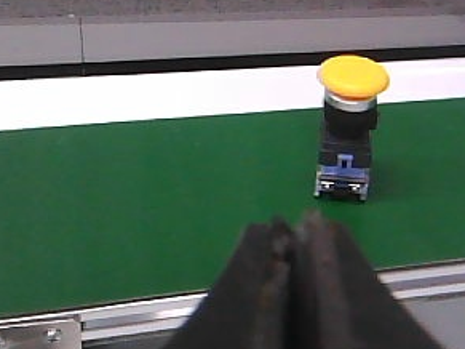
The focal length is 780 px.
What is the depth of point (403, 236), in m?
0.418
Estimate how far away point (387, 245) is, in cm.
41.1
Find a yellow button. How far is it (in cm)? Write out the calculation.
Position in the image: (352, 77)
Edges: (320, 77), (389, 77)
Span in the image = 389 − 320 = 69 px
Real span ≈ 3.7 cm
Depth = focal length × real span / span in the image = 780 × 3.7 / 69 = 41.8 cm
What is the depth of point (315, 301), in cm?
9.8
